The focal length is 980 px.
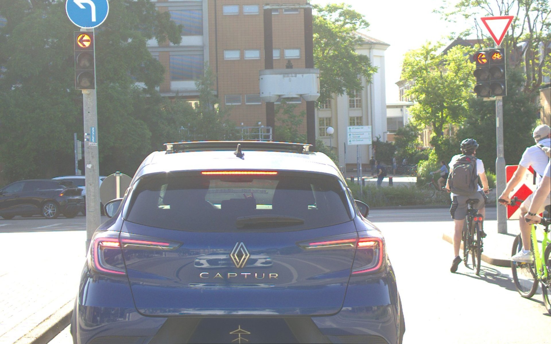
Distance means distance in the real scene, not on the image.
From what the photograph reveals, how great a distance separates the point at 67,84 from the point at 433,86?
3378 cm

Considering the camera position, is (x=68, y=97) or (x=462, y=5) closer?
(x=68, y=97)

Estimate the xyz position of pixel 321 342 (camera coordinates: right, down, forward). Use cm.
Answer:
(24, 86, 488)

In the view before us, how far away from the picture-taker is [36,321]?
8432 mm

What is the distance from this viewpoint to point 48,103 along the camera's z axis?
5128cm

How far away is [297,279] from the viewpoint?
4881 millimetres

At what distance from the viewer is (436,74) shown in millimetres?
75639

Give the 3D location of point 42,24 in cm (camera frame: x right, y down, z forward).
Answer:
(-1174, -729, 4992)

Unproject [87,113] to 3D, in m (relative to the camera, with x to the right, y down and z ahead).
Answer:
(-10.30, -3.04, 54.53)

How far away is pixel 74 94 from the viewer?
173ft

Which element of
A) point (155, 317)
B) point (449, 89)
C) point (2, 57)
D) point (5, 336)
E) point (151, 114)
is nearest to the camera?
point (155, 317)

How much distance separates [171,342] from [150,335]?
11 centimetres

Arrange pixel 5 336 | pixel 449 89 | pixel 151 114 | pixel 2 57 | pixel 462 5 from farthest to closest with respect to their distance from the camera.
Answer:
1. pixel 449 89
2. pixel 462 5
3. pixel 151 114
4. pixel 2 57
5. pixel 5 336

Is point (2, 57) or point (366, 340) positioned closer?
point (366, 340)

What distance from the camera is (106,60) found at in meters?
54.3

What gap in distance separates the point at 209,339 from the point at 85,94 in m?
49.3

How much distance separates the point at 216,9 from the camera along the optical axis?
79.4 metres

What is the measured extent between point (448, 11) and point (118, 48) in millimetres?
25174

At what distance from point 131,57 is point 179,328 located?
50521mm

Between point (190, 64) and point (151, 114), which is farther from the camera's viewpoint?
point (190, 64)

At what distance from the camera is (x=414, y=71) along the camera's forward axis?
261ft

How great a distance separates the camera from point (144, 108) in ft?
207

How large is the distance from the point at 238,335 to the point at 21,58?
48.3 m
